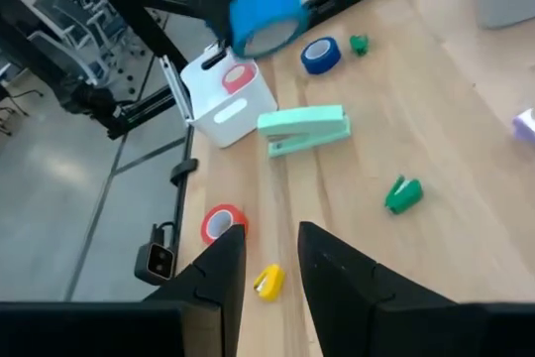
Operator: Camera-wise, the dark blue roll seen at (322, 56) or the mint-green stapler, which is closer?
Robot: The mint-green stapler.
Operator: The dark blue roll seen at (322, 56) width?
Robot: 6 centimeters.
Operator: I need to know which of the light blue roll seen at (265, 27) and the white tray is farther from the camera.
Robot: The white tray.
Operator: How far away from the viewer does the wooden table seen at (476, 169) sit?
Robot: 31 centimeters.
